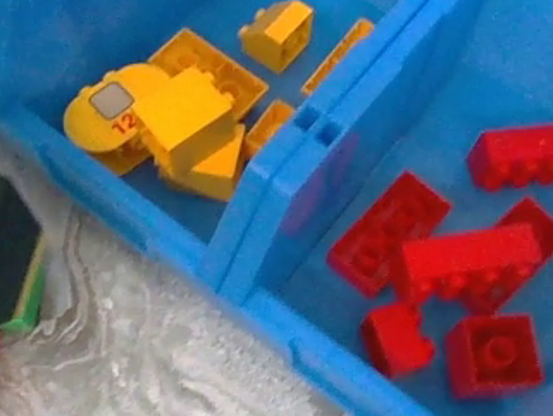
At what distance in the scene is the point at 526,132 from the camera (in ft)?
1.193

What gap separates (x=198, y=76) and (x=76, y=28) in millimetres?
69

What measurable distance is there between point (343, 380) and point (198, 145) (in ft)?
0.429

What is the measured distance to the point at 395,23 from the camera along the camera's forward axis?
29.2 cm

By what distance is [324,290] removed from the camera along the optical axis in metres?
0.353

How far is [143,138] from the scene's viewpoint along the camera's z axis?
36.4 cm

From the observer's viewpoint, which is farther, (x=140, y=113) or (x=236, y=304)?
(x=140, y=113)

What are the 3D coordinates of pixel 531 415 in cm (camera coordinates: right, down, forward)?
(11.0, 8.9, 28.9)

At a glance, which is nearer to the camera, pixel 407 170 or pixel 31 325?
pixel 31 325

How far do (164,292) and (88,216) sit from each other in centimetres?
6.1

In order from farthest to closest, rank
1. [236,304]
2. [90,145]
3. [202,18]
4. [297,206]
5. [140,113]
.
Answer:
[202,18] > [90,145] > [140,113] > [236,304] > [297,206]

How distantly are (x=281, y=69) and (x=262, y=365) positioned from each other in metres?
0.176

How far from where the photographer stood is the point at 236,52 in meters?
0.415

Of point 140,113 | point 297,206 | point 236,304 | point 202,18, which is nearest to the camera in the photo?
point 297,206

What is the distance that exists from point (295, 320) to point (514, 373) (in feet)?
0.344

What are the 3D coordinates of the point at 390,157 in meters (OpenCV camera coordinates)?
(0.066, -0.029, 0.389)

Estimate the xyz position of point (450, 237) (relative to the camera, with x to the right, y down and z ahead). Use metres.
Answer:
(0.080, 0.013, 0.309)

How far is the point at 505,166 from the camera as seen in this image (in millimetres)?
360

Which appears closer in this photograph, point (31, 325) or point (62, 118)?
point (31, 325)

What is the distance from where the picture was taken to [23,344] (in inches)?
13.38

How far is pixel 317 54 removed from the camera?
1.364 ft

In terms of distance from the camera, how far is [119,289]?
0.354 meters

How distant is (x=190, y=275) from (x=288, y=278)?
0.211 feet
